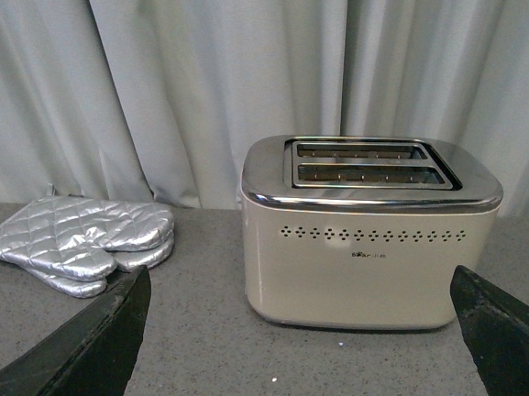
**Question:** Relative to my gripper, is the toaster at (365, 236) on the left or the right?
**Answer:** Pretty sure it's right.

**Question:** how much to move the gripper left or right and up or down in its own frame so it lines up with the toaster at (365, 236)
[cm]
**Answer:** The gripper should go 8 centimetres to the right and 13 centimetres down.

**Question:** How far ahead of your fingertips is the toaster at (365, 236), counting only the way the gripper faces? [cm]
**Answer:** Something like 19 centimetres.

